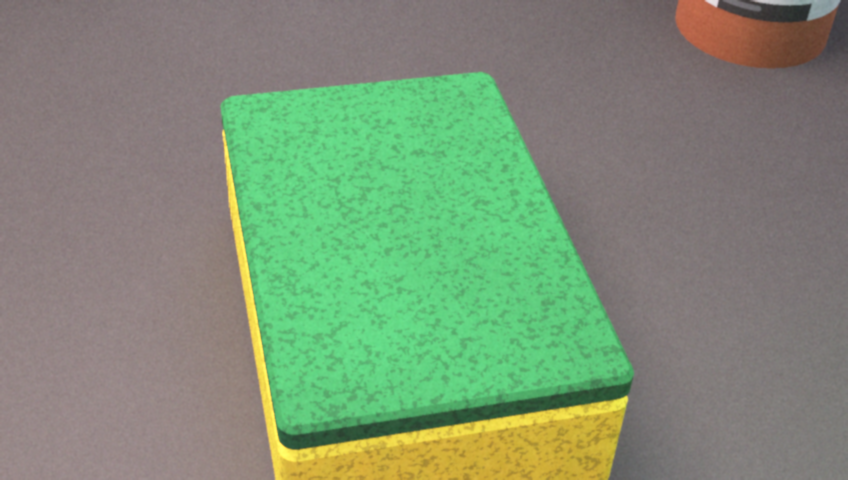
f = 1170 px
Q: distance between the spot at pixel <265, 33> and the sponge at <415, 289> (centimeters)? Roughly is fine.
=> Approximately 14 centimetres.
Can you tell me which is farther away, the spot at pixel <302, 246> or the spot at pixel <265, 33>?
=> Looks like the spot at pixel <265, 33>.
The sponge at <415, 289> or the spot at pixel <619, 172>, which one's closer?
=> That's the sponge at <415, 289>.
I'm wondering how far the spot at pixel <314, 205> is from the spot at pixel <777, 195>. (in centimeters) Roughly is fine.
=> I get 12 centimetres.
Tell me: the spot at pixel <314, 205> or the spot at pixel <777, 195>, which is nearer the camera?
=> The spot at pixel <314, 205> is closest.
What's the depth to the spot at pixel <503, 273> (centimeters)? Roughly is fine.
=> 22 centimetres or so.
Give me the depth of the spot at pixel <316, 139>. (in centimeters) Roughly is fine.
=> Maybe 24 centimetres.
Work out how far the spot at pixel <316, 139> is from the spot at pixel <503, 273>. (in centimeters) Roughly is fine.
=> Estimated: 5 centimetres.
